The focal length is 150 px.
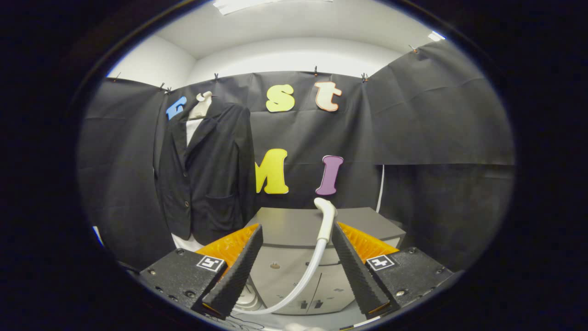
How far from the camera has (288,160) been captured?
940 mm

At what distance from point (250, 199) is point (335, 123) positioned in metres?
0.763

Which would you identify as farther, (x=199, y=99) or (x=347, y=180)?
(x=347, y=180)

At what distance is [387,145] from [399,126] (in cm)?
16.5

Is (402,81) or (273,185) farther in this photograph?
(273,185)

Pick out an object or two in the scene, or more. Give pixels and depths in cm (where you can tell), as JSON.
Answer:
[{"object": "black booth wall", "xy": [413, 124], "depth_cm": 53.5}, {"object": "white garment", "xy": [193, 131], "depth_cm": 45.7}, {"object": "grey cabinet", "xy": [294, 225], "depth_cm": 49.0}, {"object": "dark jacket", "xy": [206, 170], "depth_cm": 44.3}, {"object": "light hanger", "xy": [201, 106]}]

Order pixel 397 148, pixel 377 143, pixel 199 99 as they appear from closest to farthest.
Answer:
1. pixel 199 99
2. pixel 397 148
3. pixel 377 143

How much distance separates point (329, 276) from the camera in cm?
35.8

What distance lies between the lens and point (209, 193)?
1.438 ft

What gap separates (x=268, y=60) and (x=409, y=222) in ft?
5.506

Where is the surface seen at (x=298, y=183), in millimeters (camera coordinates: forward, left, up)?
(957, -1, -117)

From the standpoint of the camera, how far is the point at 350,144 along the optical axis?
94.8 cm

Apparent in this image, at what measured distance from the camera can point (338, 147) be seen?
940mm

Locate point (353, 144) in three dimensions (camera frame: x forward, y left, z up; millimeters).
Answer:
(944, -377, 181)

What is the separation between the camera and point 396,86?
0.576m

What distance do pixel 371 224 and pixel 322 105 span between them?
33.83 inches

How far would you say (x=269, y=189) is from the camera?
0.951m

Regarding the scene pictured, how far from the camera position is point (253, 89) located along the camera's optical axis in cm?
90.3
